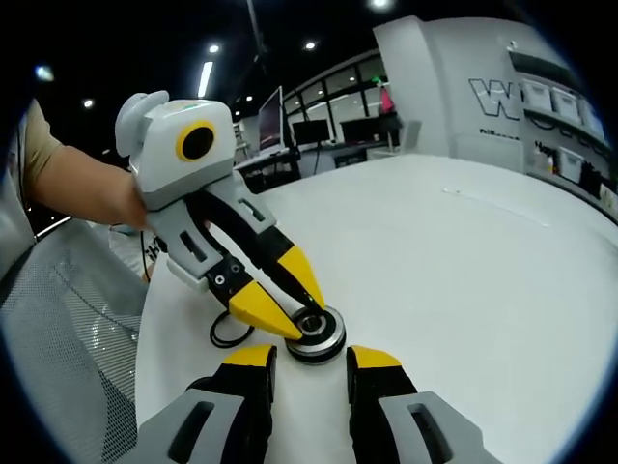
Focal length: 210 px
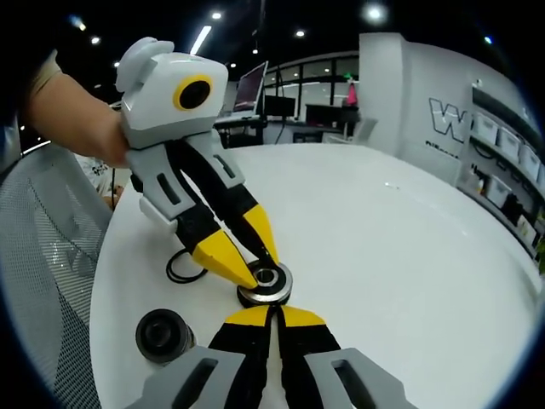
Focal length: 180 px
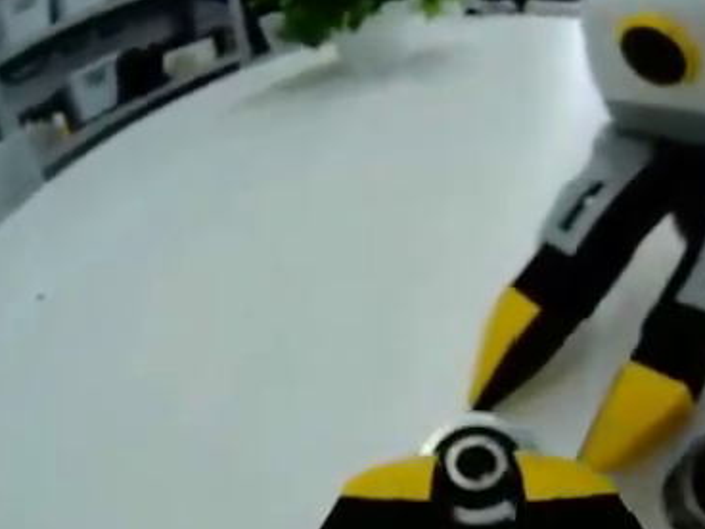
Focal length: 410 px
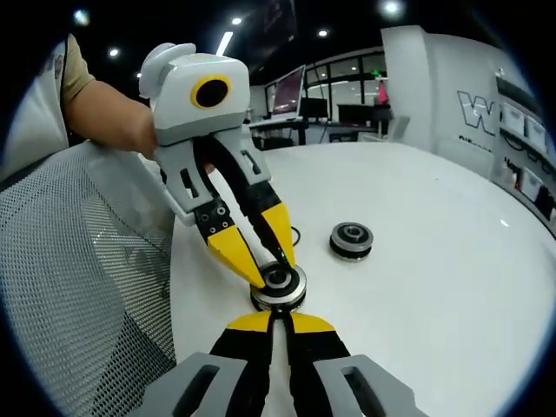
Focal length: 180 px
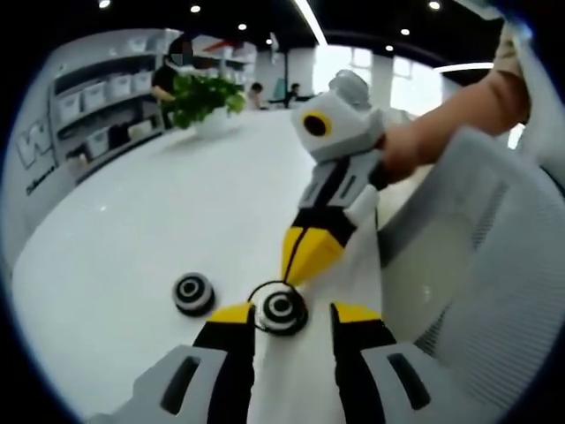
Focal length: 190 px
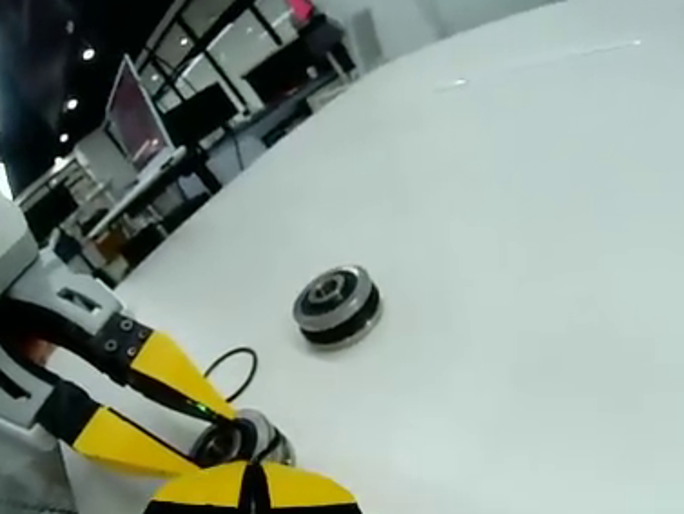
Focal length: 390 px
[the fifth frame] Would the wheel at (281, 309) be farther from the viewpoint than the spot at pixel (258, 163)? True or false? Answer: false
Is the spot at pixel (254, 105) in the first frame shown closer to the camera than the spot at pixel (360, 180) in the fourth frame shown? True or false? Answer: false
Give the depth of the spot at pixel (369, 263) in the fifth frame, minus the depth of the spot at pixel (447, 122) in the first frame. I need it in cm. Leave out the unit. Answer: -128.5
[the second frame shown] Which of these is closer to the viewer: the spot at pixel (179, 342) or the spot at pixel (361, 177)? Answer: spot at pixel (179, 342)
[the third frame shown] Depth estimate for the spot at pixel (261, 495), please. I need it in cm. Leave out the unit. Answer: 14.3
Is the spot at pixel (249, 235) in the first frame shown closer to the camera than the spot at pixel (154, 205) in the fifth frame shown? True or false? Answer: true
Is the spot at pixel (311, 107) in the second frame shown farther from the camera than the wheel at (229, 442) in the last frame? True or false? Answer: true
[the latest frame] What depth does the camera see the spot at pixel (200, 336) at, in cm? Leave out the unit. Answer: 25.5
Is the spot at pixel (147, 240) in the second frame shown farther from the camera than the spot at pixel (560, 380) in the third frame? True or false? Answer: true
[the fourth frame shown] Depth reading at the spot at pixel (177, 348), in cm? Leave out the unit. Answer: 9.2
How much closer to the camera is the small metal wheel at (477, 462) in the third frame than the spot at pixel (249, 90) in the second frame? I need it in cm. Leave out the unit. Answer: 52.4
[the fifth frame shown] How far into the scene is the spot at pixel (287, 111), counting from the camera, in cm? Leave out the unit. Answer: 134.9
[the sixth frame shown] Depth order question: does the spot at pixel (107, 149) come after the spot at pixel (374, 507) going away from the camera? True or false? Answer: true
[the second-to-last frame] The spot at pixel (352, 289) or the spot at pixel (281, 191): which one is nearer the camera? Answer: spot at pixel (352, 289)
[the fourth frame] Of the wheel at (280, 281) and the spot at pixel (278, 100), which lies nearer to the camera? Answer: wheel at (280, 281)
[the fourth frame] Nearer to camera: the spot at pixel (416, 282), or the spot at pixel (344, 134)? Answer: spot at pixel (416, 282)
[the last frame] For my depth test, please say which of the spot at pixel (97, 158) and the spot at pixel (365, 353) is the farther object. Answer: spot at pixel (97, 158)
